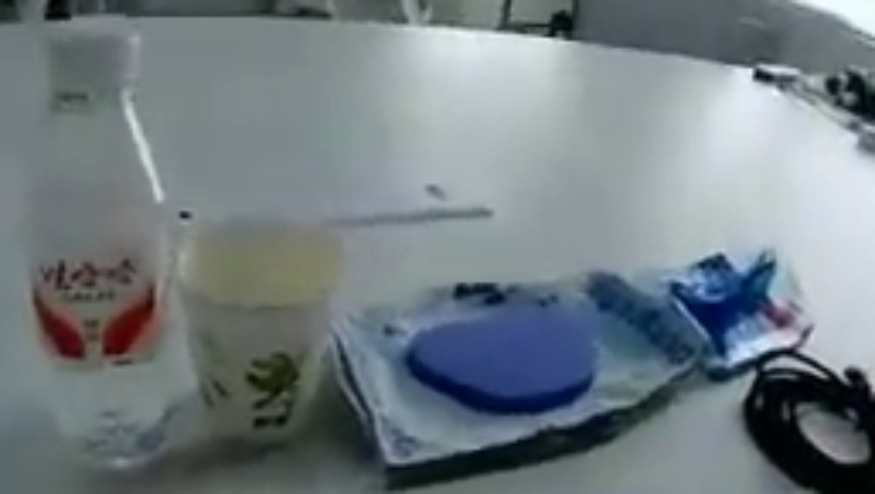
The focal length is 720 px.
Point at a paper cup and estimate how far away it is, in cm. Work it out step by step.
Pixel: (250, 270)
Endpoints: (232, 433), (268, 221)
Size in pixels = √((268 − 232)² + (433 − 221)²) = 215 px
Actual size ≈ 9.2 cm
Distance = focal length × actual size ÷ size in pixels = 720 × 9.2 ÷ 215 = 30.8 cm
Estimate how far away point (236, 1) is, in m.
1.413
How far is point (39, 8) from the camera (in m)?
2.006
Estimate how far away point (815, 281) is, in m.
0.599
